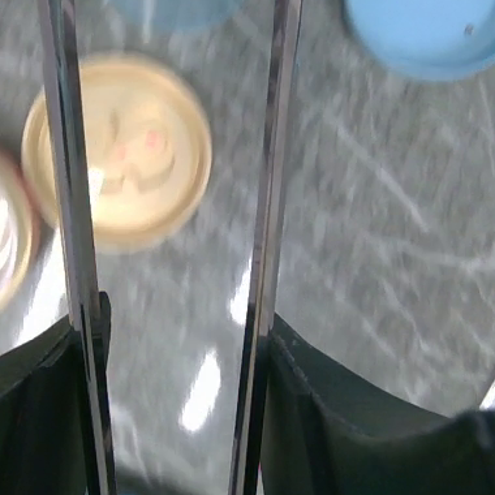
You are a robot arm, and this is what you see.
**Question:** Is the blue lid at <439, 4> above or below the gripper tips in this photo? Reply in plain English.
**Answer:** In the photo, the blue lid at <439, 4> is above the gripper tips.

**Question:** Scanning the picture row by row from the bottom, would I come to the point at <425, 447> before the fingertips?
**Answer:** Yes.

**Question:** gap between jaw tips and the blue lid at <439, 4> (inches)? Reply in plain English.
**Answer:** Something like 11.5 in.

